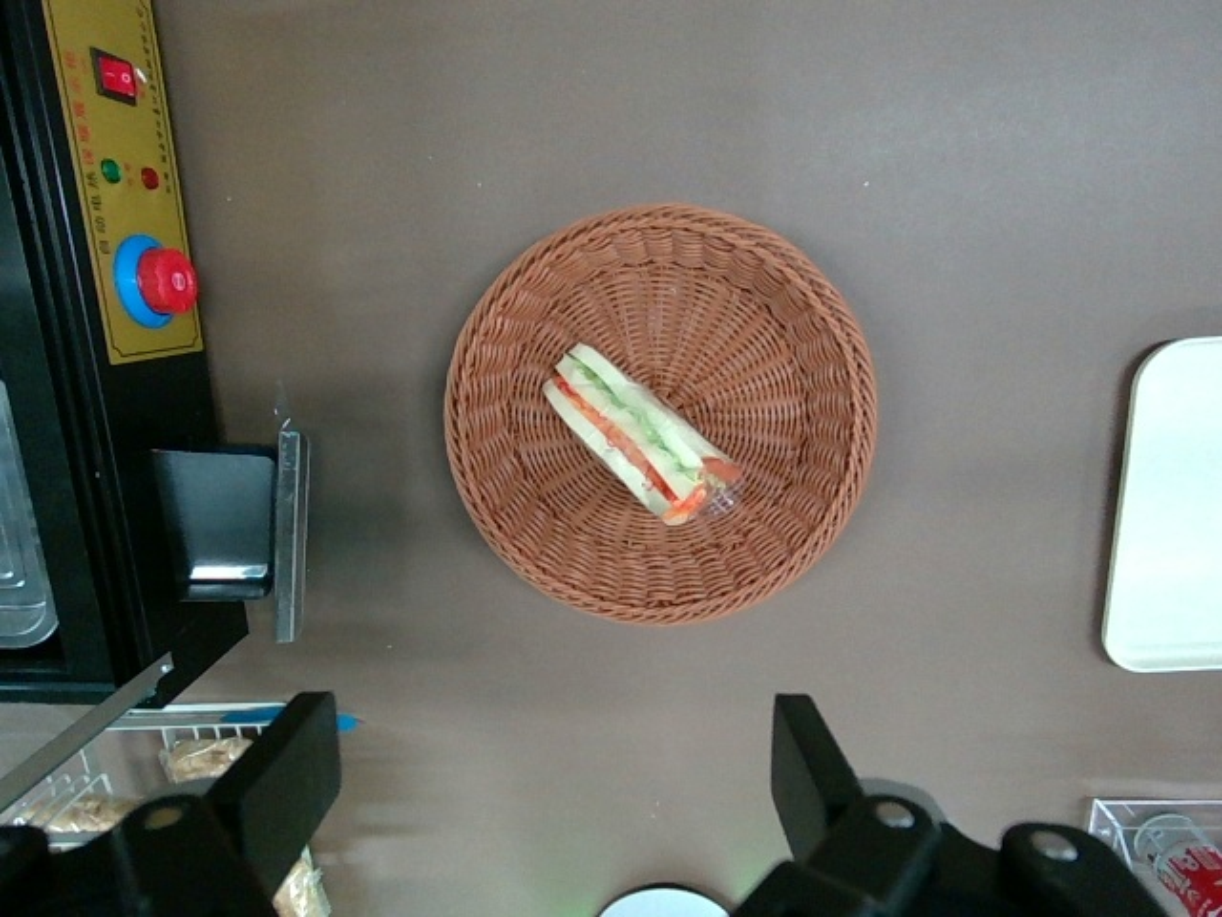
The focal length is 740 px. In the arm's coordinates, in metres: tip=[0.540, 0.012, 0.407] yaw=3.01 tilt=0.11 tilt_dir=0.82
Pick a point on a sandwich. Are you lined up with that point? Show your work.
Sandwich: pixel (640, 436)
Spot straight below the gripper: (626, 423)
Offset right in the picture ≈ 0.009 m
Offset up in the picture ≈ -0.007 m
Picture right, in the arm's axes = (cos(yaw), sin(yaw)) = (cos(3.01), sin(3.01)) = (-0.991, 0.131)
Picture up, in the arm's axes = (-sin(yaw), cos(yaw)) = (-0.131, -0.991)
Move = offset right × picture right + offset up × picture up = 0.009 × (-0.991, 0.131) + (-0.007) × (-0.131, -0.991) = (-0.008, 0.008) m
New position = tip + move = (0.540, 0.012) + (-0.008, 0.008) = (0.532, 0.020) m
Distance to move = √((-0.008)² + 0.008²) = 0.011 m
Lined up (within 0.02 m)? 0.011 < 0.02, so yes
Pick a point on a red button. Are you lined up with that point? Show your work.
Red button: pixel (163, 281)
Spot straight below the gripper: (626, 423)
Offset right in the picture ≈ -0.292 m
Offset up in the picture ≈ 0.092 m
Picture right, in the arm's axes = (cos(yaw), sin(yaw)) = (cos(3.01), sin(3.01)) = (-0.991, 0.131)
Picture up, in the arm's axes = (-sin(yaw), cos(yaw)) = (-0.131, -0.991)
Move = offset right × picture right + offset up × picture up = -0.292 × (-0.991, 0.131) + 0.092 × (-0.131, -0.991) = (0.277, -0.129) m
New position = tip + move = (0.540, 0.012) + (0.277, -0.129) = (0.817, -0.117) m
Distance to move = √(0.277² + (-0.129)²) = 0.306 m
Lined up (within 0.02 m)? 0.306 ≥ 0.02, so no
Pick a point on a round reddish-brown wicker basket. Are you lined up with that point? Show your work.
Round reddish-brown wicker basket: pixel (764, 287)
Spot straight below the gripper: (626, 423)
Offset right in the picture ≈ 0.091 m
Offset up in the picture ≈ 0.082 m
Picture right, in the arm's axes = (cos(yaw), sin(yaw)) = (cos(3.01), sin(3.01)) = (-0.991, 0.131)
Picture up, in the arm's axes = (-sin(yaw), cos(yaw)) = (-0.131, -0.991)
Move = offset right × picture right + offset up × picture up = 0.091 × (-0.991, 0.131) + 0.082 × (-0.131, -0.991) = (-0.101, -0.069) m
New position = tip + move = (0.540, 0.012) + (-0.101, -0.069) = (0.439, -0.057) m
Distance to move = √((-0.101)² + (-0.069)²) = 0.122 m
Lined up (within 0.02 m)? 0.122 ≥ 0.02, so no
